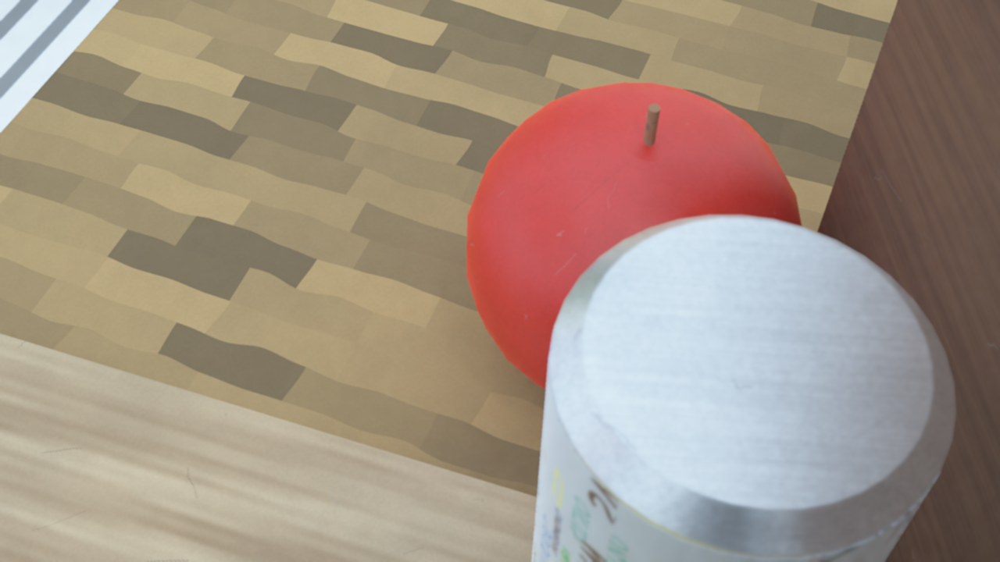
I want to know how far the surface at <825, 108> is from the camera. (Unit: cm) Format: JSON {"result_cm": 37.6}
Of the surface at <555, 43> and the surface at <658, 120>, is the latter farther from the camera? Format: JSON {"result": false}
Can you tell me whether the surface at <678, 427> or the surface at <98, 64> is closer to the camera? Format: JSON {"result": "surface at <678, 427>"}
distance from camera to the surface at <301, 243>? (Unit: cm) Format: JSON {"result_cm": 34.1}
